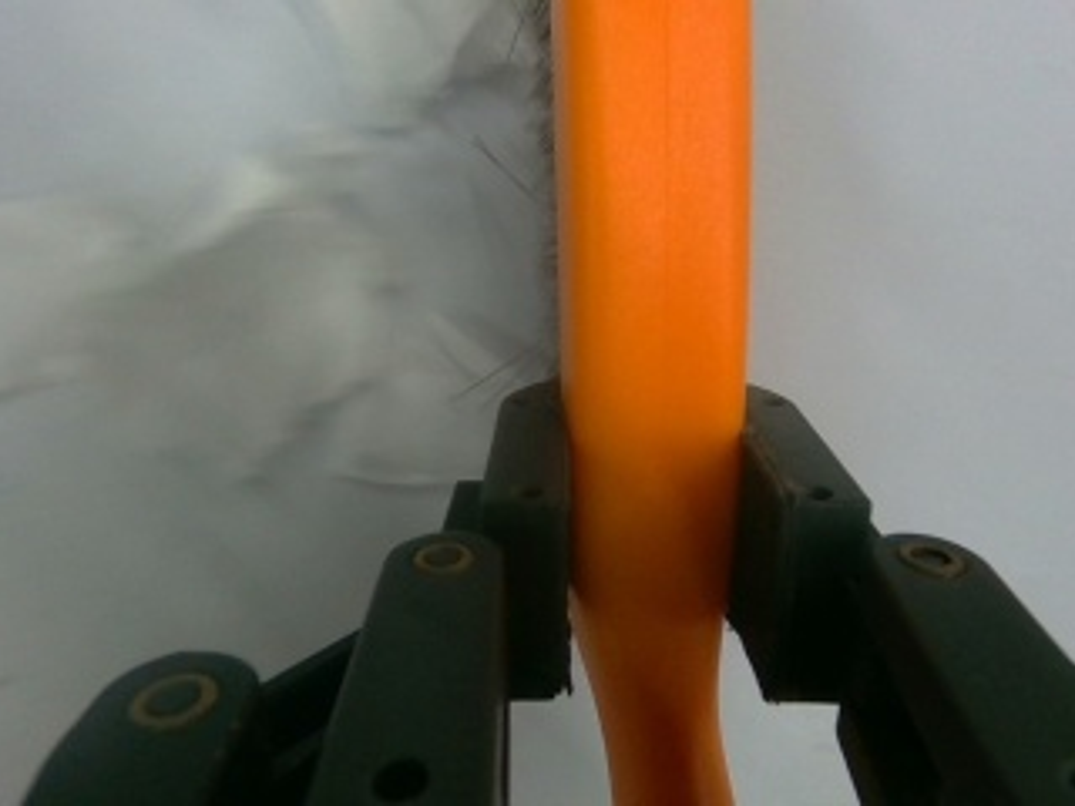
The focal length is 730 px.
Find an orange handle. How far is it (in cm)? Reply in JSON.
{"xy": [650, 55], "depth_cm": 7.8}
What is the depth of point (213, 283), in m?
0.141
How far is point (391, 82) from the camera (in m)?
0.145
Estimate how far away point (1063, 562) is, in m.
0.177
